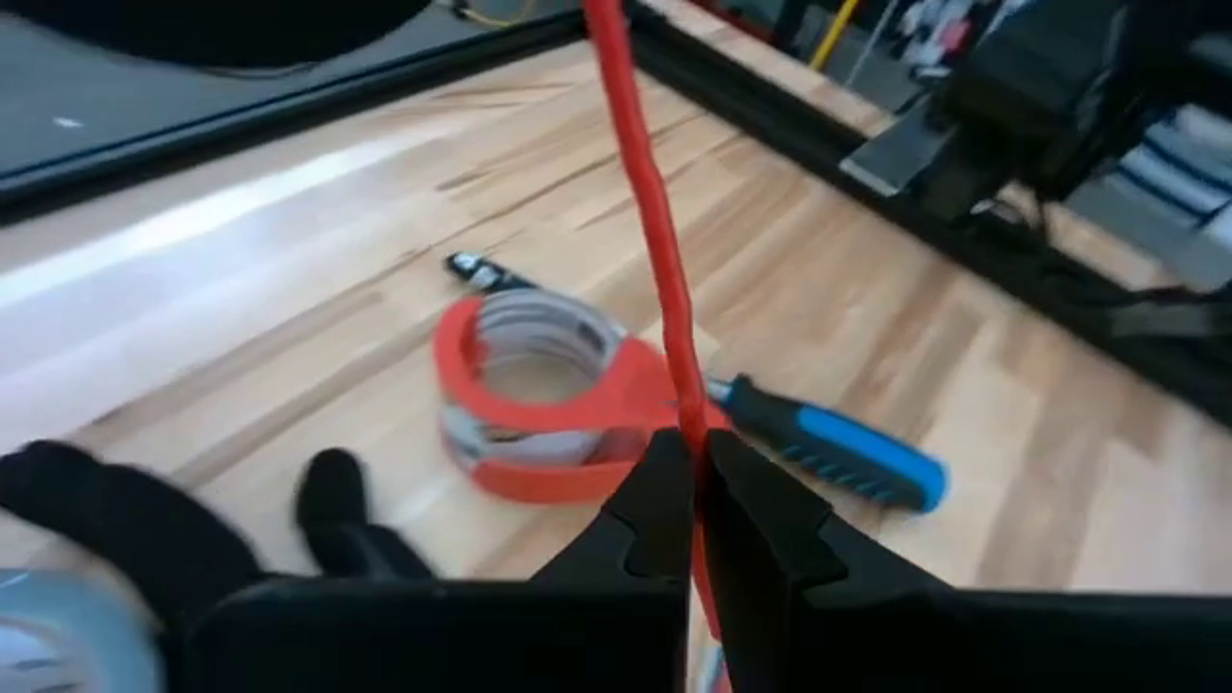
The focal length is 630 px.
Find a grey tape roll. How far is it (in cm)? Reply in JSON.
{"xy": [536, 326], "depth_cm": 31.2}
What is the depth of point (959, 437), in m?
0.376
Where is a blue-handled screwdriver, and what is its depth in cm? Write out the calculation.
Position in the image: (853, 455)
Endpoints: (810, 470), (836, 412)
Apparent size = sqrt((836 - 810)^2 + (470 - 412)^2) = 64 px
Physical size ≈ 3.3 cm
Distance from the camera = focal length * physical size / apparent size = 630 * 3.3 / 64 = 32.5 cm
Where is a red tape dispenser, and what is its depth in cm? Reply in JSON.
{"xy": [545, 453], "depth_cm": 25.9}
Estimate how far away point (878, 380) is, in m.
0.393
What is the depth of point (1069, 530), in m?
0.349
